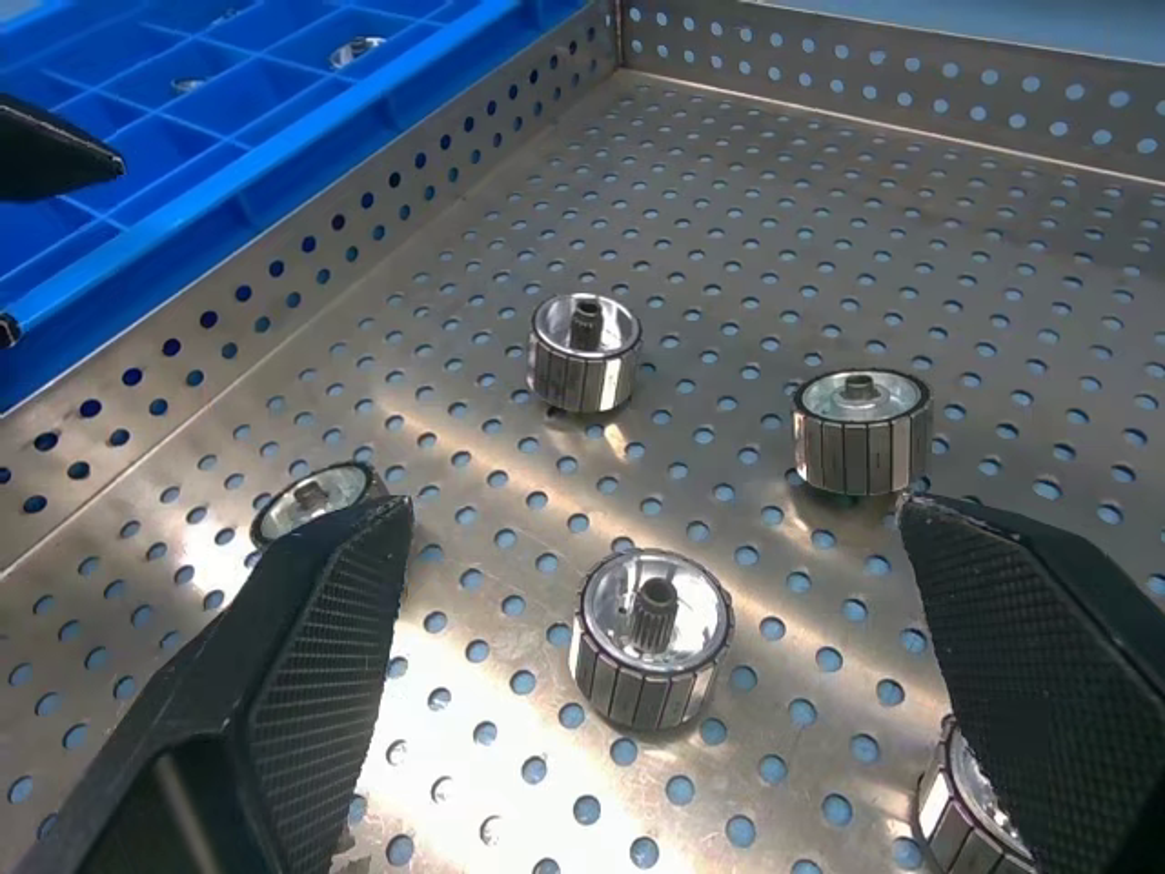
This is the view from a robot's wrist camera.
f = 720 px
If the perforated steel tray seen at (783, 241) must leave the photo by the nearest side, which way does it travel, right or left?

right

If you swept your gaze across the photo from one side edge to the other, which edge, right or left, should you start from to reach the perforated steel tray seen at (783, 241) as late as possible?

left

